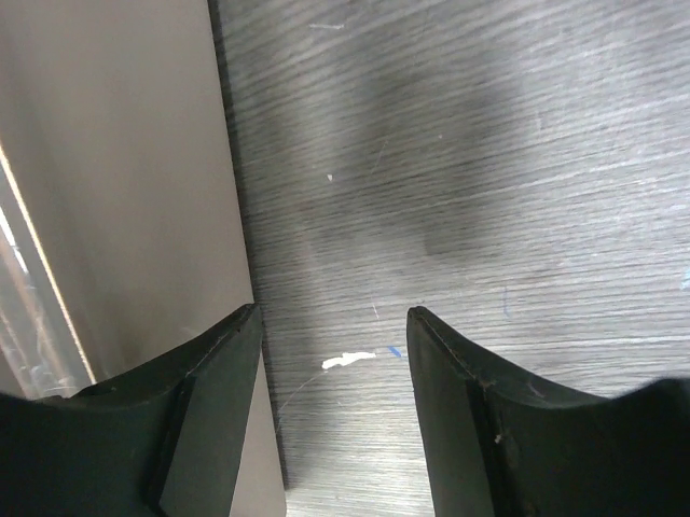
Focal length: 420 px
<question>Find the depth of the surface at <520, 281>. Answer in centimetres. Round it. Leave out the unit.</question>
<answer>16</answer>
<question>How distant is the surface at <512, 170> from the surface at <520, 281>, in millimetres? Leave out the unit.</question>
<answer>44</answer>
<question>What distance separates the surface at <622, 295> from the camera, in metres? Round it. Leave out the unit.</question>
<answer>0.15</answer>
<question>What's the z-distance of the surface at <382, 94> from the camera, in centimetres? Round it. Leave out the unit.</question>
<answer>15</answer>
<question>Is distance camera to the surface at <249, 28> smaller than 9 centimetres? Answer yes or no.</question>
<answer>No</answer>
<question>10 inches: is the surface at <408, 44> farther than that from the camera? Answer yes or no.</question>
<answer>No</answer>
